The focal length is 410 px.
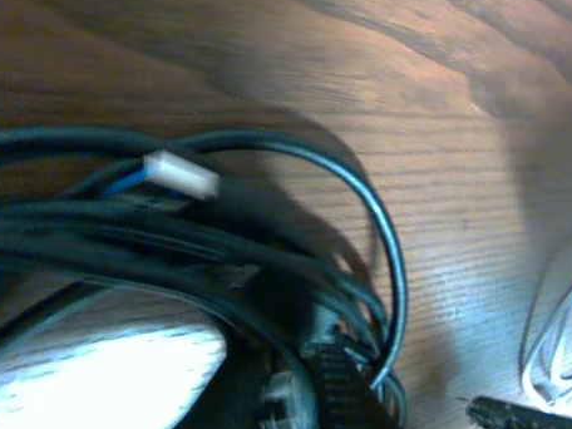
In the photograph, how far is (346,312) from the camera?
4.40 inches

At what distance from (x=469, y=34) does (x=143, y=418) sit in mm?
135

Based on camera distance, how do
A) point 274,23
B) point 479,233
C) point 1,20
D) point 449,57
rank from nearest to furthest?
point 1,20, point 274,23, point 449,57, point 479,233

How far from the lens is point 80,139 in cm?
7.4

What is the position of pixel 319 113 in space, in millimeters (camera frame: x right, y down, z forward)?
(8, -24, 98)

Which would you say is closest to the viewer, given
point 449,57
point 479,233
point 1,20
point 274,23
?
point 1,20

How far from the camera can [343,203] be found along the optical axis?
0.363ft

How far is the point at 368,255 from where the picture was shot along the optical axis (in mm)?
122

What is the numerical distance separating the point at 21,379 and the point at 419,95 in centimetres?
11.7

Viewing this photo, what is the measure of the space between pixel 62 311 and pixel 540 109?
0.514ft

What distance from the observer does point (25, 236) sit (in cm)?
7.2

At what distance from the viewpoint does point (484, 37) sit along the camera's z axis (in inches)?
4.59

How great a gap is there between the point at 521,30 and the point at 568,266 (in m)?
0.124

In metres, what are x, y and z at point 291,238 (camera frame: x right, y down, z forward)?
(0.001, 0.006, 0.104)

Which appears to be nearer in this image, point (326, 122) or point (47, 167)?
point (47, 167)

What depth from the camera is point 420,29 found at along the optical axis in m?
0.105

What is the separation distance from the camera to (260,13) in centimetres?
8.4

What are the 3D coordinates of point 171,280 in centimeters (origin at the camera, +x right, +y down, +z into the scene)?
(-2.4, 1.4, 8.6)

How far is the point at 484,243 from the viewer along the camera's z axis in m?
0.150

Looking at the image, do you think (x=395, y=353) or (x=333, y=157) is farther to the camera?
(x=395, y=353)

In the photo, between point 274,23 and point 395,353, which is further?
point 395,353

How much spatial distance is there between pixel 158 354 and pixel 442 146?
0.098m

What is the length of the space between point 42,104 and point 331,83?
0.061m
